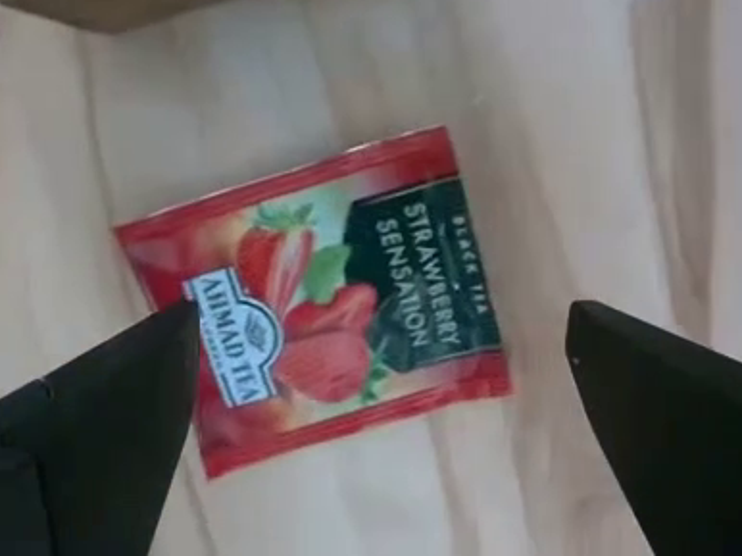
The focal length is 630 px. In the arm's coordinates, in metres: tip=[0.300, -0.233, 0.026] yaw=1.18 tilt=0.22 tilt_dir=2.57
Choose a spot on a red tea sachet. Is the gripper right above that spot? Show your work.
Red tea sachet: pixel (327, 301)
Where the gripper would land: (368, 278)
Error right in the image ≈ -0.009 m
Error up in the image ≈ -0.005 m
Image right, in the arm's axes = (cos(yaw), sin(yaw)) = (cos(1.18), sin(1.18)) = (0.381, 0.925)
Image up, in the arm's axes = (-sin(yaw), cos(yaw)) = (-0.925, 0.381)
Move = error right × image right + error up × image up = -0.009 × (0.381, 0.925) + (-0.005) × (-0.925, 0.381) = (0.001, -0.010) m
New position = tip + move = (0.300, -0.233) + (0.001, -0.010) = (0.301, -0.243) m
Distance to move = √(0.001² + (-0.010)²) = 0.010 m
Lined up (within 0.02 m)? 0.010 < 0.02, so yes
